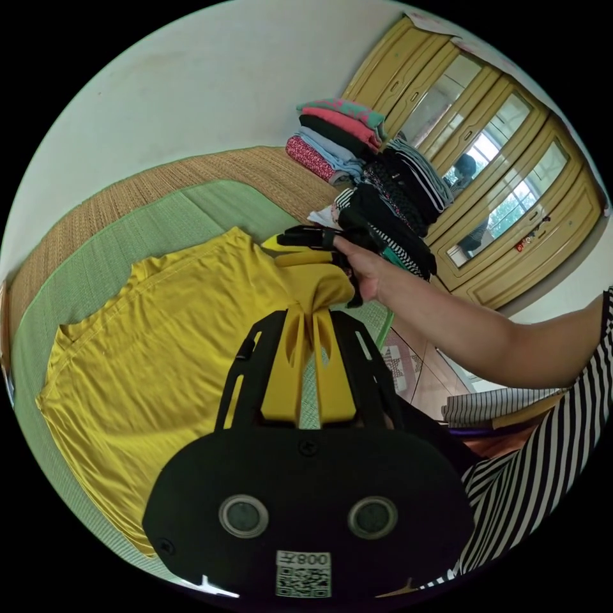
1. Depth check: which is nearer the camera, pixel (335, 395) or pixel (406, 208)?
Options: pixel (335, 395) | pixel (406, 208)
pixel (335, 395)
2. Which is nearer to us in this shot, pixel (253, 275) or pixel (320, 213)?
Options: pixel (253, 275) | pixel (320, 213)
pixel (253, 275)
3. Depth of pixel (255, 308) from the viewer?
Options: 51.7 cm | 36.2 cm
36.2 cm
